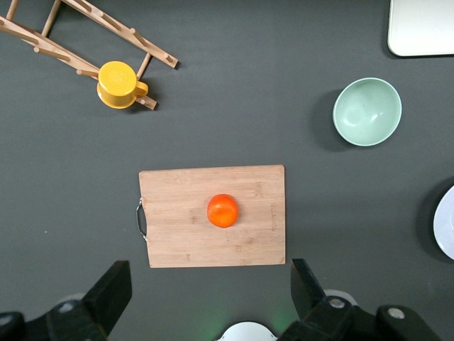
**Which would take more copies to span the length of a table: the orange @ x=223, y=206 or the cutting board @ x=181, y=237?**
The orange

**Is the horizontal gap from the yellow cup @ x=118, y=85 to the left edge bigger than half the image width?**
No

**If the arm carries something sideways from the yellow cup @ x=118, y=85 to the orange @ x=223, y=206, which direction does it move across the picture, left or right?**
Right

